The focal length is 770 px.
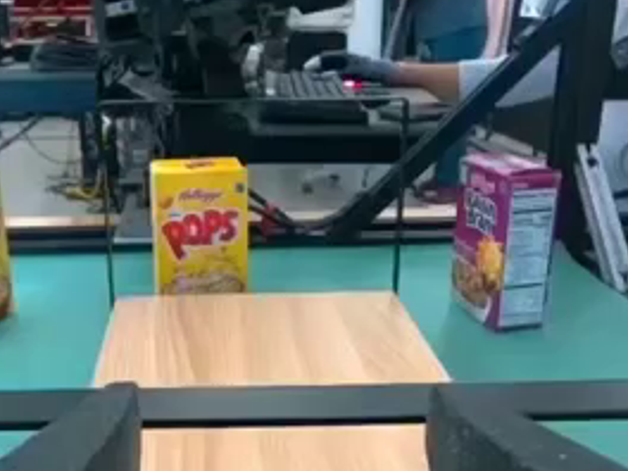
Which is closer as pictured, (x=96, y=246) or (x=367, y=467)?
(x=367, y=467)

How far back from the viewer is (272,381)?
413 mm

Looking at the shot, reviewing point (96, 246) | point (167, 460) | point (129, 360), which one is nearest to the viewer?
point (167, 460)

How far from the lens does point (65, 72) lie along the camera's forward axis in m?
1.165

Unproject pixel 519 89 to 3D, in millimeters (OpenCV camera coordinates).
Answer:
(194, -139, 781)

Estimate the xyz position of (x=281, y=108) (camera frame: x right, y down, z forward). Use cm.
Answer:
(-5.3, -19.2, 119.0)

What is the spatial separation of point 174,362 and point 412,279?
0.324 metres

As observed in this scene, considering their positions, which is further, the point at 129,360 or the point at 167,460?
the point at 129,360

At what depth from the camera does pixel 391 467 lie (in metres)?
0.345

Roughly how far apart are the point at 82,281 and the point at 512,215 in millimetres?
372

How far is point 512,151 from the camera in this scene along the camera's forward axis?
2.585 feet

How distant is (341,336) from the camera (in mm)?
478

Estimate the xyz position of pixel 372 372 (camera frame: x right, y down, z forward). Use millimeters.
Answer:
(31, 77, 435)

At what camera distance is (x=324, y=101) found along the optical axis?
1204 mm

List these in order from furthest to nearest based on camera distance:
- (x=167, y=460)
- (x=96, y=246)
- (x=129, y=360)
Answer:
1. (x=96, y=246)
2. (x=129, y=360)
3. (x=167, y=460)

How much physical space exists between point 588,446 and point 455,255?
221 mm

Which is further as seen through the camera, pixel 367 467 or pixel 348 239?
pixel 348 239

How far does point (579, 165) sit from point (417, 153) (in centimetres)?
14.9

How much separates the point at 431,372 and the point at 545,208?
7.64 inches

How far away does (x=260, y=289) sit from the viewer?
0.683 meters

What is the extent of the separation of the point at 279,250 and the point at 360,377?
364mm

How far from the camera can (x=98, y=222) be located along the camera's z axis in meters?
0.820

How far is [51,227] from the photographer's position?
79.4 cm
